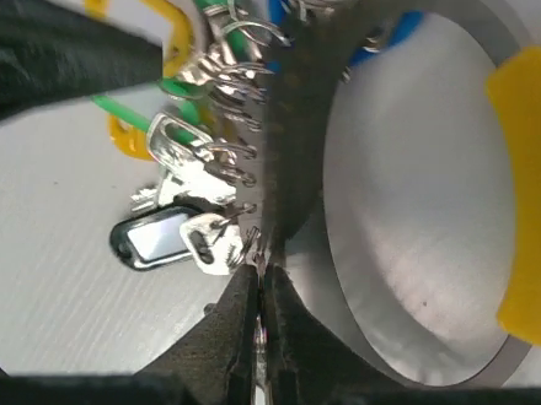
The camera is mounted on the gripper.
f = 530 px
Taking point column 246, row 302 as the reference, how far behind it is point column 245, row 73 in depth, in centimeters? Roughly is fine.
about 5 cm

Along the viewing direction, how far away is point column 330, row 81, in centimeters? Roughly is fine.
about 15 cm

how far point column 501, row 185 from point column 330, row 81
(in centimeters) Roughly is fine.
about 6 cm

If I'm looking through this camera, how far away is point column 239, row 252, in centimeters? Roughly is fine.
about 18 cm

